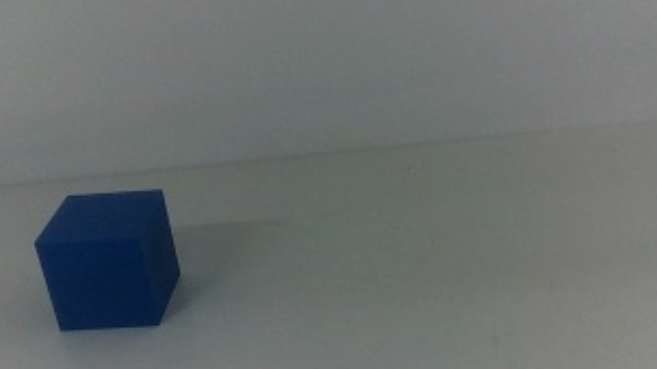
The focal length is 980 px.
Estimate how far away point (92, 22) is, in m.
0.627
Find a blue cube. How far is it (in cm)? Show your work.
Position in the image: (107, 261)
Endpoints: (102, 193), (112, 329)
Apparent size = √((112 - 102)² + (329 - 193)²) = 136 px
Actual size ≈ 7.0 cm
Depth = focal length · actual size / apparent size = 980 · 7.0 / 136 = 50.4 cm
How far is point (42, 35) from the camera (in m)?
0.631
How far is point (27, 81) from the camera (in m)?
0.645
